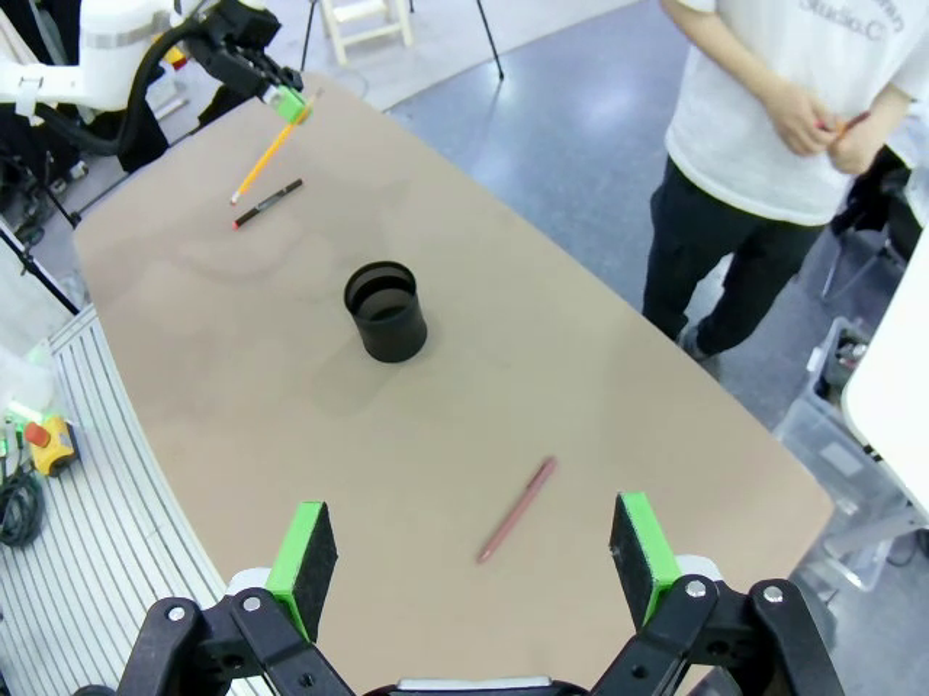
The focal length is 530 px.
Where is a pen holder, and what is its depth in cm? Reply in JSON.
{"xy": [382, 303], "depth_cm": 61.2}
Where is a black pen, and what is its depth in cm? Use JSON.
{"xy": [266, 203], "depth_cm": 77.3}
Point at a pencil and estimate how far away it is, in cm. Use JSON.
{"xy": [546, 470], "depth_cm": 56.4}
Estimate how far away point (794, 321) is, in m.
1.670
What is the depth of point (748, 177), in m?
0.737
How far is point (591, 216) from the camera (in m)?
1.953
